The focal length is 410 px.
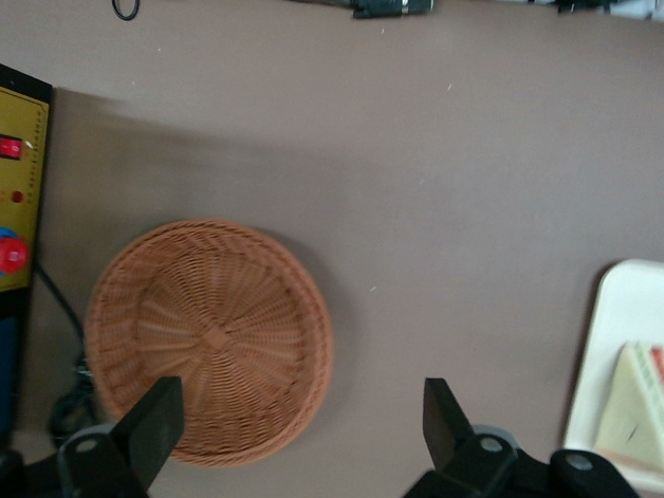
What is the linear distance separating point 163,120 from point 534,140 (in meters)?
0.448

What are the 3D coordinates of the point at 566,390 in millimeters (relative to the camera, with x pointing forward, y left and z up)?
(494, -287, -174)

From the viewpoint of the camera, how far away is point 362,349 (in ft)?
1.679

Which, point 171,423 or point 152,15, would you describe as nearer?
point 171,423

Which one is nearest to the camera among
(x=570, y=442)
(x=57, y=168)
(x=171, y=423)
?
(x=171, y=423)

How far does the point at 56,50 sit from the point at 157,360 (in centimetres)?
40.7

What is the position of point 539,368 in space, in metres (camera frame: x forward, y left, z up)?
(0.494, -0.254, -0.146)

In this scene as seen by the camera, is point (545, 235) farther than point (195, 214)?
No

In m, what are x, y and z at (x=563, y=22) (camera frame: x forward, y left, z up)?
(0.462, -0.262, 0.257)

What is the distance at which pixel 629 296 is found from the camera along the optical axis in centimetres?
47.5

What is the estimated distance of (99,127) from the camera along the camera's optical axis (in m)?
0.518

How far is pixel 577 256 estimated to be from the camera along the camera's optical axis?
1.575 ft

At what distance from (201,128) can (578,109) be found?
1.468ft

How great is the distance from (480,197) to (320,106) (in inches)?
8.64

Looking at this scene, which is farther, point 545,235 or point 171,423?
point 545,235

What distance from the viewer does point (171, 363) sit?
0.521 metres

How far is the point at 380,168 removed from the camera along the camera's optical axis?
1.618ft

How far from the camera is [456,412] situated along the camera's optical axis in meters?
0.120

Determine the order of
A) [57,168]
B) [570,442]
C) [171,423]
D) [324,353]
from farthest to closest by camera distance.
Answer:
1. [57,168]
2. [570,442]
3. [324,353]
4. [171,423]

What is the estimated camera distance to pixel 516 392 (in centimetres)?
49.9

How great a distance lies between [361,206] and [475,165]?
0.143m

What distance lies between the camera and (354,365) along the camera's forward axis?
0.514m

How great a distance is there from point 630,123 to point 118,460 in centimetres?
57.1
